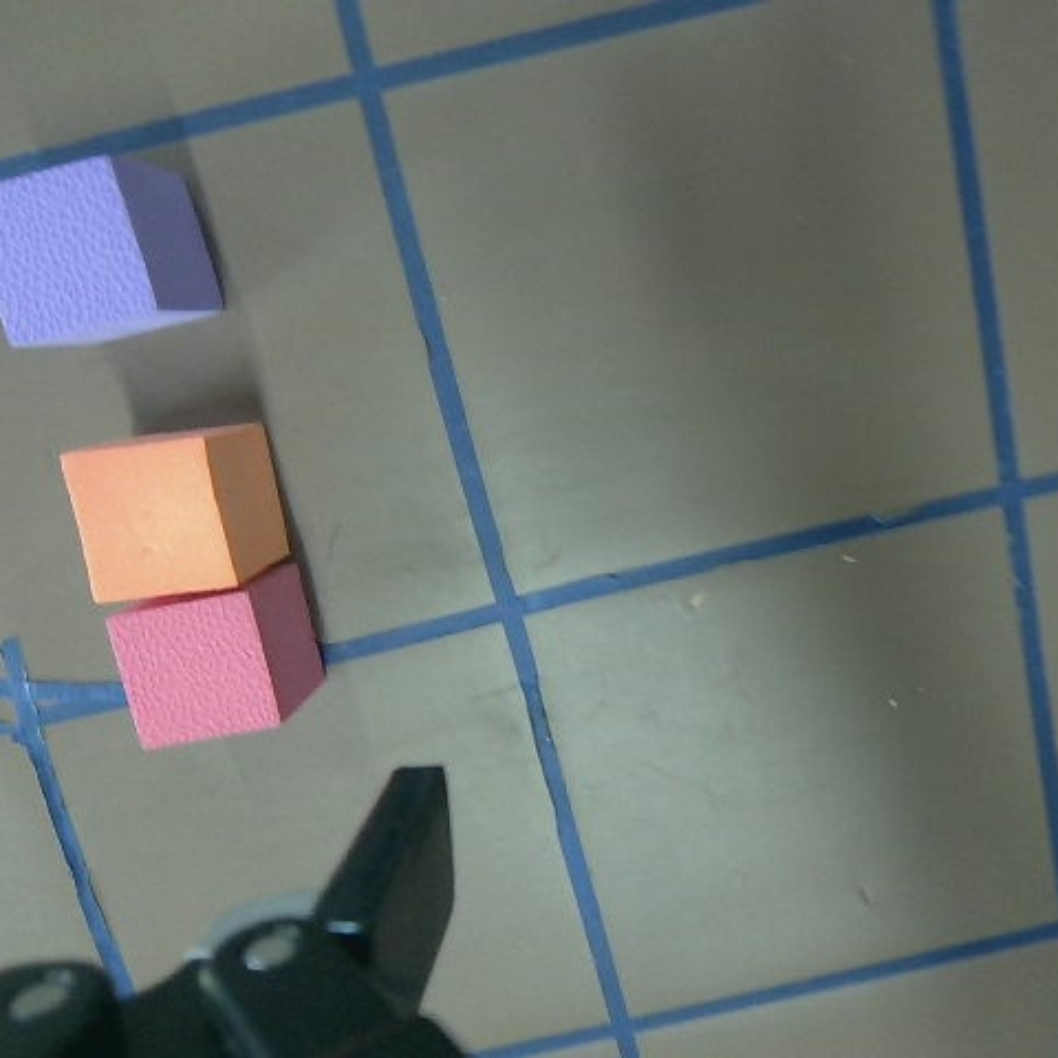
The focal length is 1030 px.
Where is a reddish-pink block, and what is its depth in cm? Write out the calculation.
Location: (201, 655)
Endpoints: (201, 595), (241, 732)
Span in the image = √((241 − 201)² + (732 − 595)²) = 143 px
True span ≈ 6.0 cm
Distance = focal length × true span / span in the image = 1030 × 6.0 / 143 = 43.2 cm
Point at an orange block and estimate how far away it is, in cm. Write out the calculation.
Location: (166, 512)
Endpoints: (162, 434), (194, 594)
Span in the image = √((194 − 162)² + (594 − 434)²) = 163 px
True span ≈ 6.5 cm
Distance = focal length × true span / span in the image = 1030 × 6.5 / 163 = 41.1 cm
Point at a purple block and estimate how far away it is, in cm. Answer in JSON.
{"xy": [84, 247], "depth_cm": 37.5}
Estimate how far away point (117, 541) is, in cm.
40.8
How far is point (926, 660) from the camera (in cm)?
49.2
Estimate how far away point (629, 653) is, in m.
0.485
